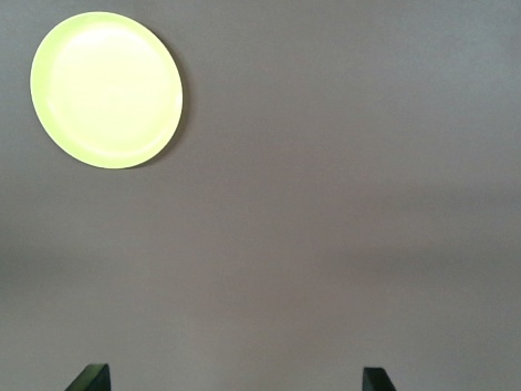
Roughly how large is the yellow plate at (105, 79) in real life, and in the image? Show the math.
Actual size ≈ 18.6 cm
Edge pixels: (106, 12), (106, 167)
Size in pixels = 167 − 12 = 155 px
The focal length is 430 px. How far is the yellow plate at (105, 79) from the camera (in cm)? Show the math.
Depth = focal length × actual size ÷ size in pixels = 430 × 18.6 ÷ 155 = 51.6 cm
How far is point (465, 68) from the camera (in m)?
0.542
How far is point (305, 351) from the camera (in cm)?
66.3
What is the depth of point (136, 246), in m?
0.603
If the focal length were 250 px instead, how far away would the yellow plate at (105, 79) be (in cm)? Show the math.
Depth = focal length × actual size ÷ size in pixels = 250 × 18.6 ÷ 155 = 30.0 cm
